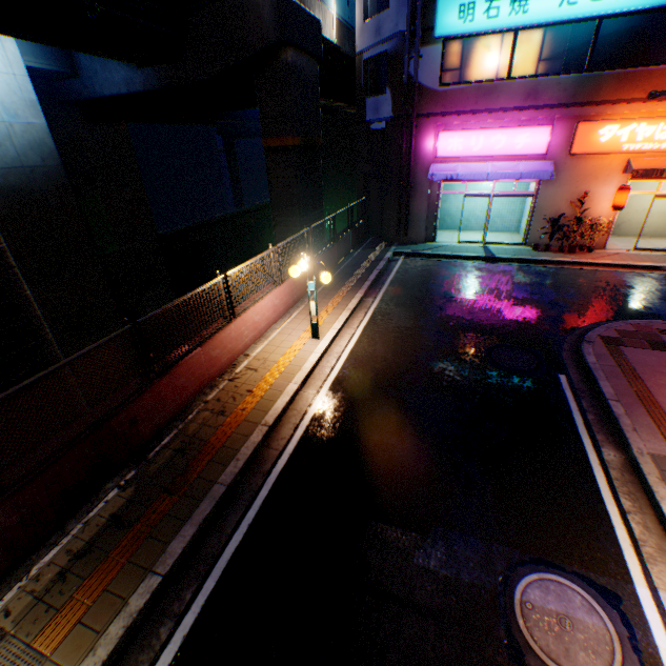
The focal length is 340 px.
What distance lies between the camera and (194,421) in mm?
6776

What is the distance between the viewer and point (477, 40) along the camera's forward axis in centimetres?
1393

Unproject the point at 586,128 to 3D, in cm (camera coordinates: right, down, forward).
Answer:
(1028, -827, 1368)

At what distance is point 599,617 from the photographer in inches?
155

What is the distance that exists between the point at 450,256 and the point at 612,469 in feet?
39.4

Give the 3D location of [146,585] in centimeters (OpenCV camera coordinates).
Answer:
(-234, 318, 423)

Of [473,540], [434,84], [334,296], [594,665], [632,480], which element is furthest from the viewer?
[434,84]

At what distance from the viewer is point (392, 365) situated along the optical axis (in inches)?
337

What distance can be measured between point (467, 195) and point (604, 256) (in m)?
6.54

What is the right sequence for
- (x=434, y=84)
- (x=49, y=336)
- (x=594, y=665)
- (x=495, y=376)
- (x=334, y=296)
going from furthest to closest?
(x=434, y=84)
(x=334, y=296)
(x=495, y=376)
(x=49, y=336)
(x=594, y=665)

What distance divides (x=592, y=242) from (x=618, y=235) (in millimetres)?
4215

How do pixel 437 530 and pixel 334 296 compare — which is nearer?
pixel 437 530

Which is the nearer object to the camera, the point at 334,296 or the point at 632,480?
the point at 632,480

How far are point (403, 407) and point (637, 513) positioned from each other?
3863 millimetres

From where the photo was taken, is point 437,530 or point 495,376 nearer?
point 437,530

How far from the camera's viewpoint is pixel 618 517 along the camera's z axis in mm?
4960

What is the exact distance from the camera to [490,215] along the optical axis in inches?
753

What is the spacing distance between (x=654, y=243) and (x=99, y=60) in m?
26.1

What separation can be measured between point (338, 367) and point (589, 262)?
12.7 m

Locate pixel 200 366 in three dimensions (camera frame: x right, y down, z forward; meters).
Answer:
(-2.91, 0.74, 7.37)

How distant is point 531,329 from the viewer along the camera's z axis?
986cm

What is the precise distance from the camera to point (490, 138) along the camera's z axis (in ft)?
48.7

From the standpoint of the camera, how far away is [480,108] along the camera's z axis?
568 inches
